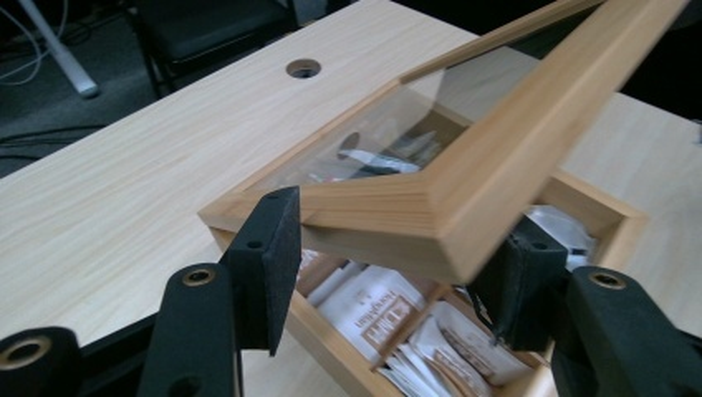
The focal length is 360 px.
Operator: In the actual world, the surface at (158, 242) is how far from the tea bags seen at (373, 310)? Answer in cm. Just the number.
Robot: 21.7
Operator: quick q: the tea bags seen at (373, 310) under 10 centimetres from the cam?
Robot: No
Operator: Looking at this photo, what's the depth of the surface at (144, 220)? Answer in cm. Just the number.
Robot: 34.7
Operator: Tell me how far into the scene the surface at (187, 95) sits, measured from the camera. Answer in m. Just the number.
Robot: 0.468
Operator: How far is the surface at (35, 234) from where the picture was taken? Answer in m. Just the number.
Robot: 0.337
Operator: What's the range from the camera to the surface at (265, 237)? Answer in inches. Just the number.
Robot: 3.1
